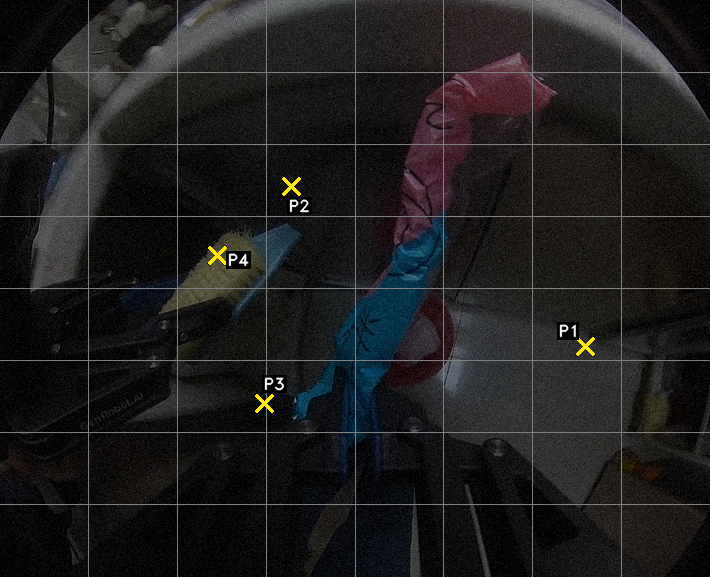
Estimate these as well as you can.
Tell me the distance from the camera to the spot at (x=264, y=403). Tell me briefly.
58.4 centimetres from the camera.
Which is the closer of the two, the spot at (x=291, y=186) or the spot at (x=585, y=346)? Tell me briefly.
Going with the spot at (x=291, y=186).
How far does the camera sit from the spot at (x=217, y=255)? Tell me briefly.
Looks like 13.2 centimetres.
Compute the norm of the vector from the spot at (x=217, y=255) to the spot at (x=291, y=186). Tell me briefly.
About 14.2 centimetres apart.
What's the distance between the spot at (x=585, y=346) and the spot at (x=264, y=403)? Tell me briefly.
Around 92.0 centimetres.
